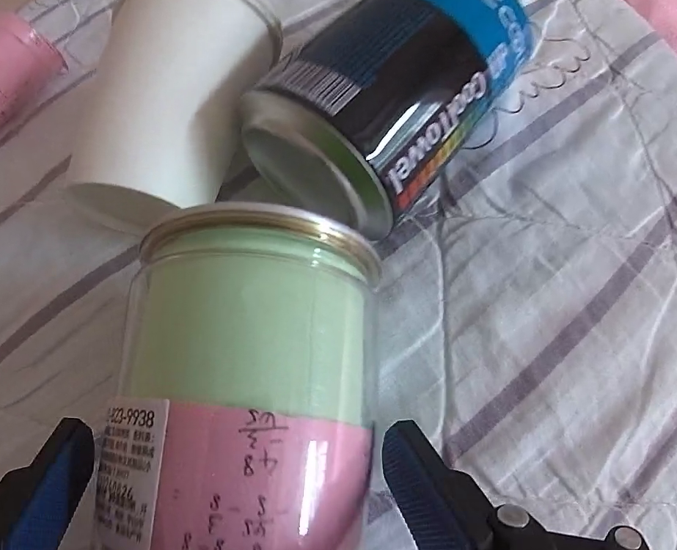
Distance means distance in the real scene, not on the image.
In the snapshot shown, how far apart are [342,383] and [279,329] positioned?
18 millimetres

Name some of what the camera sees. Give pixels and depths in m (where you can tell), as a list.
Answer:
- clear green-and-pink cup (252, 453)
- round quilt-covered table (575, 336): 0.141 m

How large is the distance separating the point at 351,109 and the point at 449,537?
10.2cm

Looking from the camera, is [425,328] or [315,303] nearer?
[315,303]

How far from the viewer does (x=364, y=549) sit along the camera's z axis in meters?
0.118

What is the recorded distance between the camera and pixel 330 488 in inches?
3.23

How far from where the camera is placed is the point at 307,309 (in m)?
0.093

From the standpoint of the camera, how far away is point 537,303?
14.7 cm

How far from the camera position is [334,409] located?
89 millimetres

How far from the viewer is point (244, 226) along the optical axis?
0.096 metres

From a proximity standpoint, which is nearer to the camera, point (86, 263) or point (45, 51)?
point (86, 263)

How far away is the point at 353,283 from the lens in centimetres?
10.6

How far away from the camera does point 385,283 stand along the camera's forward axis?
0.505 feet

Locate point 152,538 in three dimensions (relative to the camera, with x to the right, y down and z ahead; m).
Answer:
(-0.032, 0.049, 0.068)

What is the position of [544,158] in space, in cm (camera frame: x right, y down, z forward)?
(8.8, -4.9, 17.2)

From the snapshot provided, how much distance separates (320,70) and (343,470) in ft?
0.333

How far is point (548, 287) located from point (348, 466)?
0.331 feet
